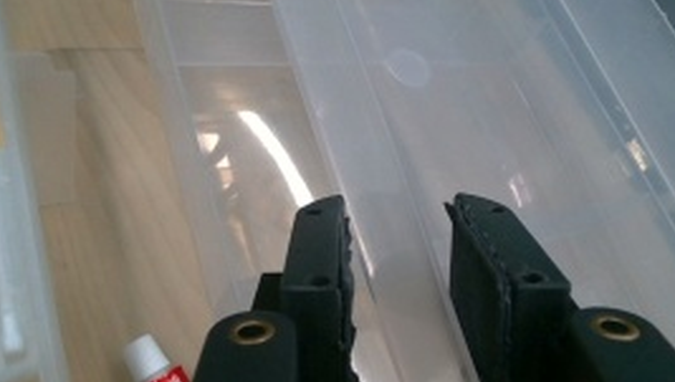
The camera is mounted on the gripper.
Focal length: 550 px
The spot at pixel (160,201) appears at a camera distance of 27.7 centimeters.
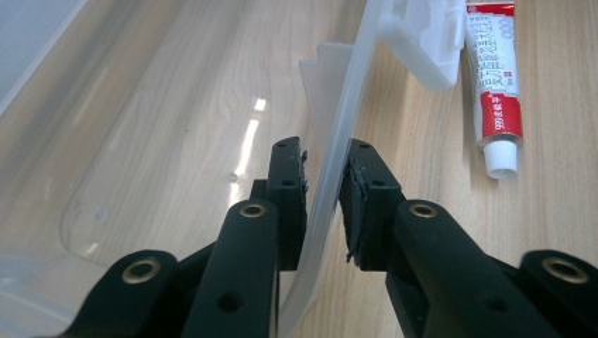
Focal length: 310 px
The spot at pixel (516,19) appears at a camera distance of 20.9 centimeters.
